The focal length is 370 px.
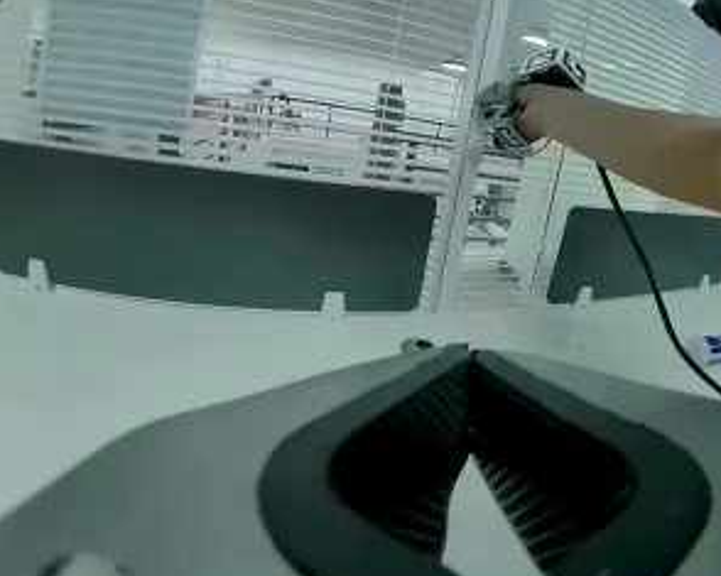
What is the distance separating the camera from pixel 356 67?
1.767 feet

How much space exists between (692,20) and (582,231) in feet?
2.107

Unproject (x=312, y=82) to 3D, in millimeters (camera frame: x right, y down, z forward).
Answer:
(-92, -320, 543)

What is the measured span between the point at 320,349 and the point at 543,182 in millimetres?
517

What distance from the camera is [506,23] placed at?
0.509 m

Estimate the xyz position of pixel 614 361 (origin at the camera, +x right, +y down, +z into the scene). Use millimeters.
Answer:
(451, 165, 600)

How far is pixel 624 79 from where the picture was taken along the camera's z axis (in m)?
0.566

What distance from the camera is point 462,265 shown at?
71.4 centimetres

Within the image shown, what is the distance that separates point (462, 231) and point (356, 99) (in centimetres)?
30.9

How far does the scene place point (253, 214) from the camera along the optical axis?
0.604 metres

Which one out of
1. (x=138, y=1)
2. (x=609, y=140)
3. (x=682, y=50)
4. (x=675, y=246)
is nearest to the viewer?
(x=609, y=140)

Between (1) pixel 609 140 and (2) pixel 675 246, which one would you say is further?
(2) pixel 675 246

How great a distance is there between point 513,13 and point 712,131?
1.529 feet

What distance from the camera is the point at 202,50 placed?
503 millimetres

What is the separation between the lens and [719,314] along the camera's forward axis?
2.344 ft

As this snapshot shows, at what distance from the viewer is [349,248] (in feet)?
2.128

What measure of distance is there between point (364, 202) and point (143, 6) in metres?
0.482

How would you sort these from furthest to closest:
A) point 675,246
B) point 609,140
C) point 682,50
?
point 675,246, point 682,50, point 609,140

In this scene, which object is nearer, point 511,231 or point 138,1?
point 138,1

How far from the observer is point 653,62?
0.548 metres

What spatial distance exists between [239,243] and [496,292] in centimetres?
50.1

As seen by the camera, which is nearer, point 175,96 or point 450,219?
point 175,96

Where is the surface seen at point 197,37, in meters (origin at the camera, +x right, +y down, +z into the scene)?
(-0.279, -0.361, 0.493)
